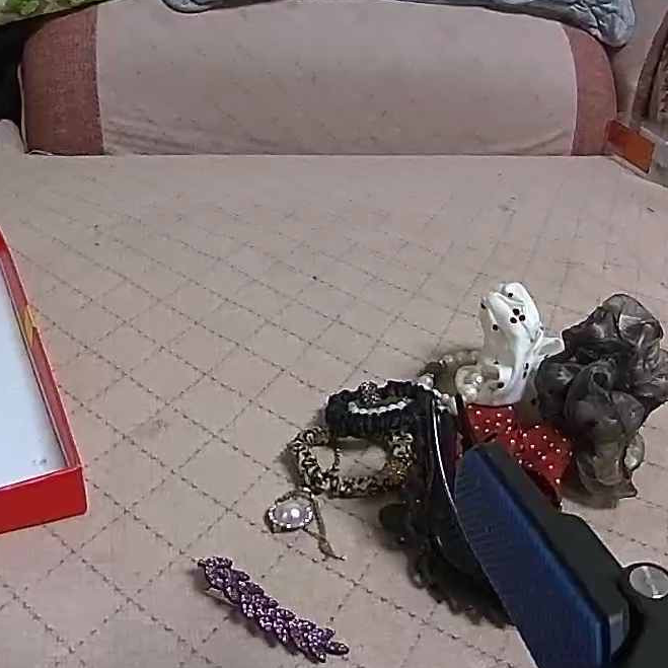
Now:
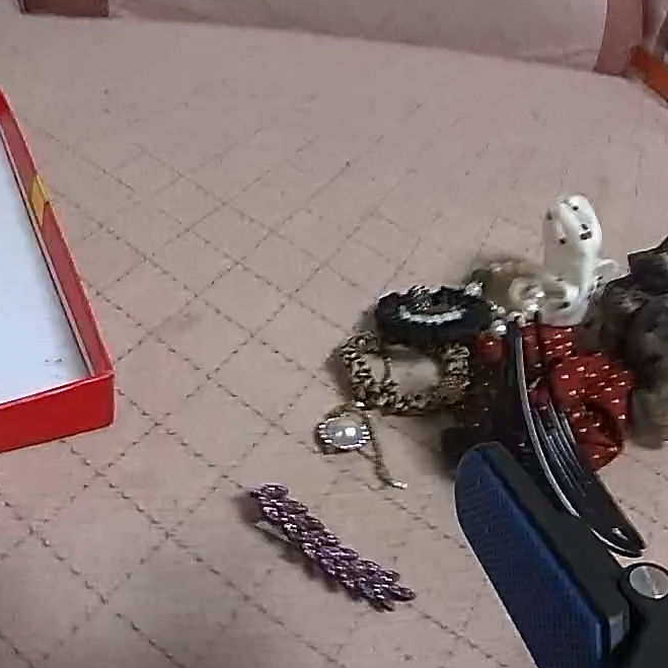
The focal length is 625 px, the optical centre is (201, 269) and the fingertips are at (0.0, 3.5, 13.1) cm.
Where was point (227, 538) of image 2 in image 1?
[180, 603]
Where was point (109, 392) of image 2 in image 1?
[83, 483]
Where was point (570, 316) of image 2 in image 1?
[506, 395]
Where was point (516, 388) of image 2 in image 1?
[437, 470]
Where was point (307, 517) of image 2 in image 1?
[248, 583]
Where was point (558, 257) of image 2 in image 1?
[493, 343]
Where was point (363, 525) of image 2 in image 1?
[303, 592]
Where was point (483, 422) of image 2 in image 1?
[424, 498]
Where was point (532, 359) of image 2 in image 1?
[470, 439]
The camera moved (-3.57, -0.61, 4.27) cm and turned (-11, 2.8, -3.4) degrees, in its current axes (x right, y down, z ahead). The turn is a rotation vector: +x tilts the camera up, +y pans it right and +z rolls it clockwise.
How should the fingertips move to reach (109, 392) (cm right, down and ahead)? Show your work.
Same point in image 1: (83, 483)
Lens distortion: too large to triangulate
Depth by eye ≈ 22.0 cm
Right of the camera = (x - centre x) * depth / focal length = (109 - 201) * 22.0 / 625 = -3.2 cm
Down from the camera = (y - centre y) * depth / focal length = (392 - 269) * 22.0 / 625 = 4.3 cm
From the fingertips = (right, down, depth) - fingertips = (-3.2, 4.3, 22.0) - (0.0, 3.5, 13.1) = (-3.2, 0.8, 8.9) cm
Would closing now pinch that exact spot? no
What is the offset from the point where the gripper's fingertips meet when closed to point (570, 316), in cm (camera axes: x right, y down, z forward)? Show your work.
Same point in image 1: (506, 395)
Lens distortion: too large to triangulate
Depth by eye ≈ 25.7 cm
Right of the camera ≈ 17.4 cm
Down from the camera ≈ 2.2 cm
From the fingertips = (right, down, depth) - fingertips = (17.4, 2.2, 25.7) - (0.0, 3.5, 13.1) = (17.4, -1.3, 12.6) cm
Would closing now pinch that exact spot? no
